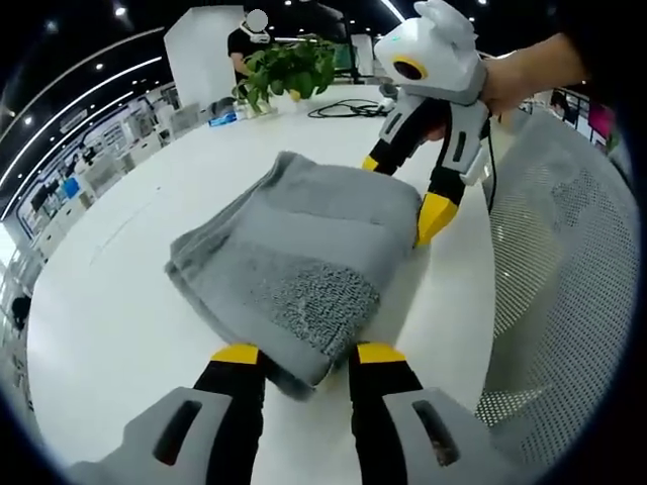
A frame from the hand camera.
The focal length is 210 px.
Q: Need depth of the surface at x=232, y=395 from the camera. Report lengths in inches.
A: 2.3
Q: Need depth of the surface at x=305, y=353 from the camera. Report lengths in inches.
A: 3.4
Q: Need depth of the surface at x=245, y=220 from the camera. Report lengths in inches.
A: 6.7
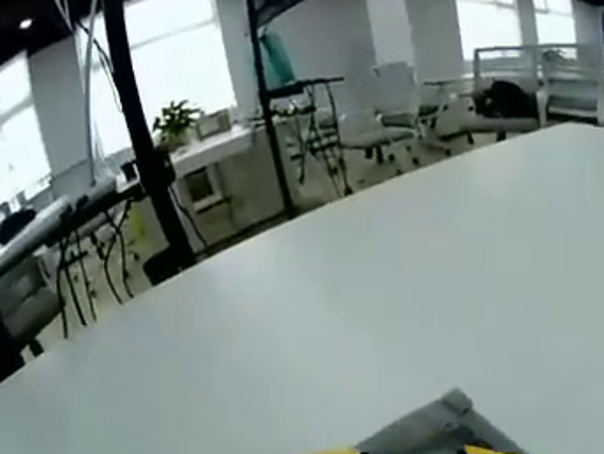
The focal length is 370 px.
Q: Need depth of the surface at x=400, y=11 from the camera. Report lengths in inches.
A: 134.9
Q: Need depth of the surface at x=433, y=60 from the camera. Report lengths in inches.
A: 142.0
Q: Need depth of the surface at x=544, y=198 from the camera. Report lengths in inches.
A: 12.9
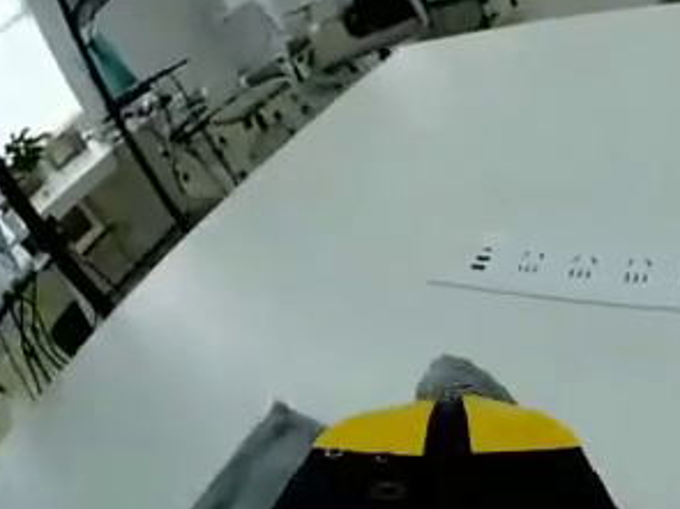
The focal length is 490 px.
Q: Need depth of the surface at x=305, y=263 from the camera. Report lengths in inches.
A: 20.1
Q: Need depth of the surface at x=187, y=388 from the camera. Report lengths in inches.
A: 17.5
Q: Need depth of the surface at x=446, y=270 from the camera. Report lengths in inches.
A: 15.7
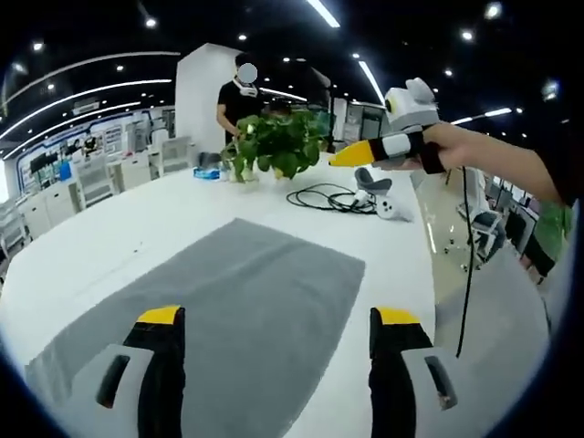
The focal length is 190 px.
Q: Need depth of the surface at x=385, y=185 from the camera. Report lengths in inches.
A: 26.2
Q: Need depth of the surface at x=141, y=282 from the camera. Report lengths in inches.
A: 10.7
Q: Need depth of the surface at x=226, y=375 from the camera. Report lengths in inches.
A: 6.5
